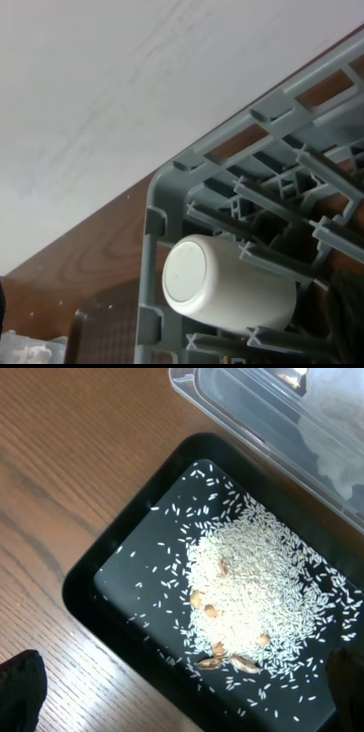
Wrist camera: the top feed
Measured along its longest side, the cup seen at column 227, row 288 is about 4.0 inches.
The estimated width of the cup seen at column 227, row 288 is 2.2 inches.
